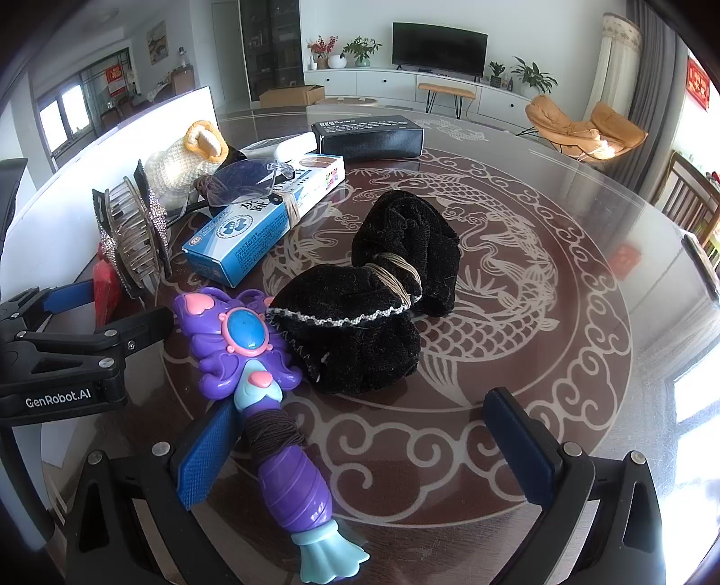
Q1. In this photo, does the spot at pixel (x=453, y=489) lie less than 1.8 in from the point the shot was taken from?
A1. No.

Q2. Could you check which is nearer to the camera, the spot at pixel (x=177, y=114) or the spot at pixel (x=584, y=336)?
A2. spot at pixel (x=584, y=336)

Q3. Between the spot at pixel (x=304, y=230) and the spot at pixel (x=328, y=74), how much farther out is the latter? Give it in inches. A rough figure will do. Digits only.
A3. 74

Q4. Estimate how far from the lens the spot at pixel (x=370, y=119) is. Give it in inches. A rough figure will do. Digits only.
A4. 10

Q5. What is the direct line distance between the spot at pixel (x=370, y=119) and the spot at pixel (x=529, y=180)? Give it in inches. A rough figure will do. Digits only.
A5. 7

